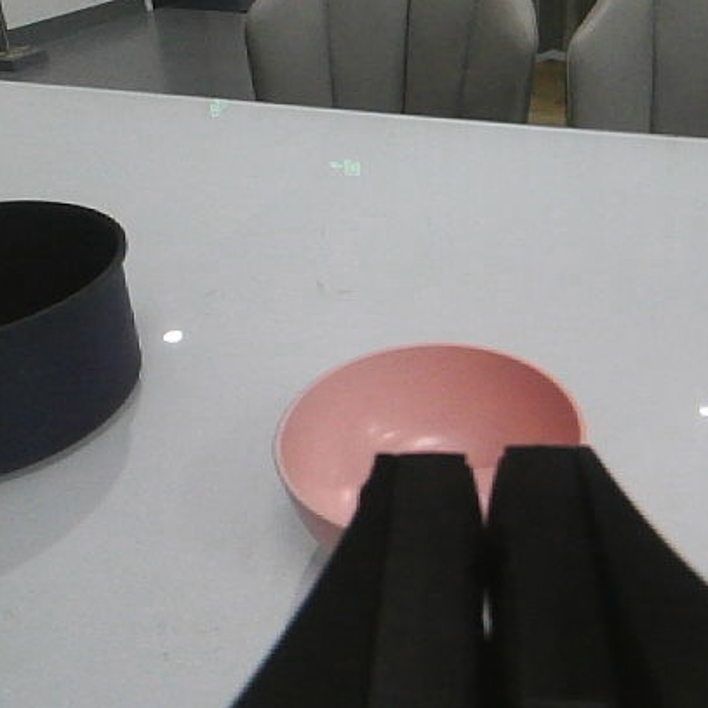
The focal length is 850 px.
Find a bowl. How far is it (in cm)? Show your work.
Position in the image: (435, 406)
Endpoints: (277, 469), (569, 396)
Span in the image = √((569 − 277)² + (469 − 396)²) = 301 px
Actual span ≈ 13.7 cm
Depth = focal length × actual span ÷ span in the image = 850 × 13.7 ÷ 301 = 38.7 cm
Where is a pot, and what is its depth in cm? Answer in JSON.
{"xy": [11, 334], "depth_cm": 39.6}
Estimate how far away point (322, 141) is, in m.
0.876
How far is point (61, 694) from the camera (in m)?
0.327
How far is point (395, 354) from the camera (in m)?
0.424
